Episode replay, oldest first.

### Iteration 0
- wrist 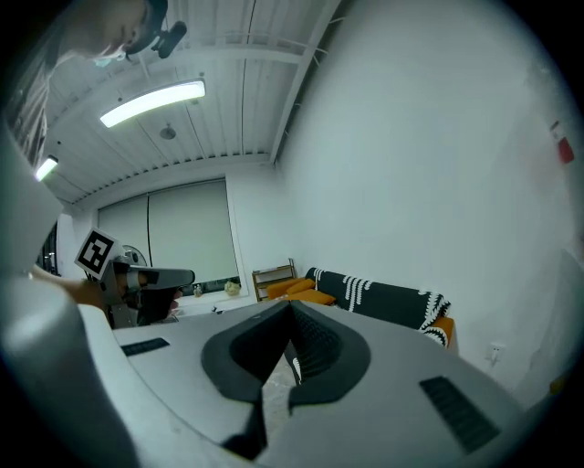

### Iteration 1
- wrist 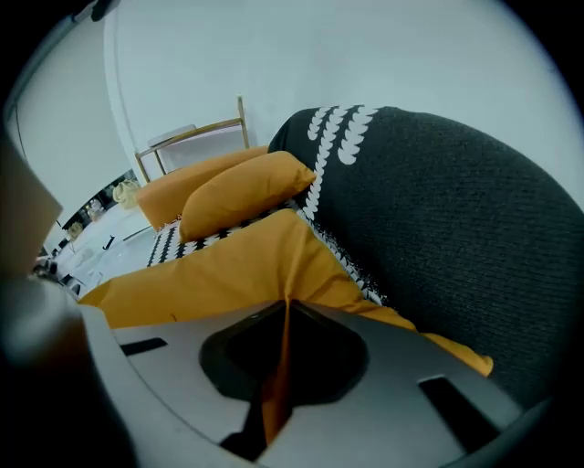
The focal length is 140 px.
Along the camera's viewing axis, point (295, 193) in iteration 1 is 0.32 m out.
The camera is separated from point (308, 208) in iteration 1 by 0.33 m.
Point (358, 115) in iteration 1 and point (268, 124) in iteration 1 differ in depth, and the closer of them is point (358, 115) in iteration 1.
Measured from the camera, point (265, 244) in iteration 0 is 2.48 m away.
